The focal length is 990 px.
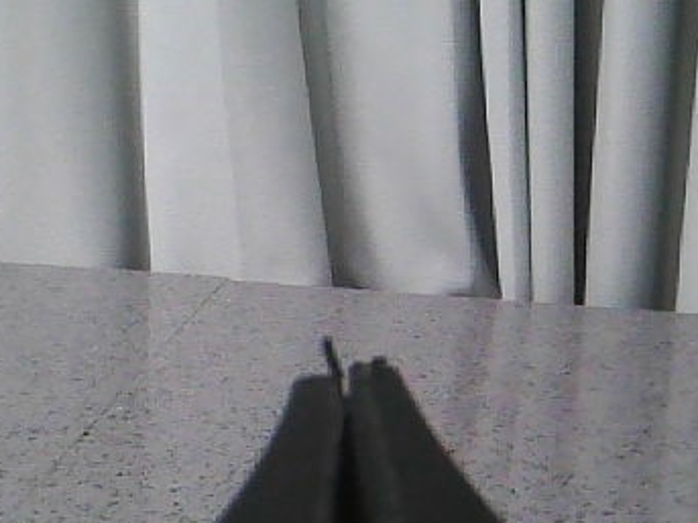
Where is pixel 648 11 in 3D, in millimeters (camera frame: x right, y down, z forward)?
(188, -157, 616)

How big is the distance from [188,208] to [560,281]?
0.864 ft

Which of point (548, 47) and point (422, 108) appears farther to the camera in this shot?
point (422, 108)

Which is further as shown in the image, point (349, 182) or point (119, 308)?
point (349, 182)

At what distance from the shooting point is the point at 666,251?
2.220ft

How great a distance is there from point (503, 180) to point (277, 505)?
23.54 inches

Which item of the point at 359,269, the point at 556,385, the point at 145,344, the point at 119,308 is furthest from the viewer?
the point at 359,269

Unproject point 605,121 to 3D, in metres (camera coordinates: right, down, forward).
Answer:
(0.168, -0.092, 0.646)

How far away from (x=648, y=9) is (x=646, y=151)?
0.092m

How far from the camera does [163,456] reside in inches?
17.67

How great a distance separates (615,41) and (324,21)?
19.8 cm

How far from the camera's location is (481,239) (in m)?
0.708

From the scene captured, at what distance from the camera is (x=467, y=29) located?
66.6cm

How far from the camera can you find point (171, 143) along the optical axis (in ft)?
2.266

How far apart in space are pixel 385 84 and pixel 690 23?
20.5cm

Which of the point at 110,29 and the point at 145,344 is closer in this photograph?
the point at 145,344

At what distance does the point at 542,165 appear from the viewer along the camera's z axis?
66.1 cm

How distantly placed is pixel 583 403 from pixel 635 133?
21.2 centimetres

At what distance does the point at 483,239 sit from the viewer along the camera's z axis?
2.323ft

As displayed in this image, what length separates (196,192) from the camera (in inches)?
27.32

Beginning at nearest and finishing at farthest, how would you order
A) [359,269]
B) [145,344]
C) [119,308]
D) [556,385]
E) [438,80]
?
1. [556,385]
2. [145,344]
3. [119,308]
4. [438,80]
5. [359,269]

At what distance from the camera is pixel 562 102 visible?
2.119ft

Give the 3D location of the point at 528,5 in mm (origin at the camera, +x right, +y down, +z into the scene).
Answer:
(116, -165, 632)
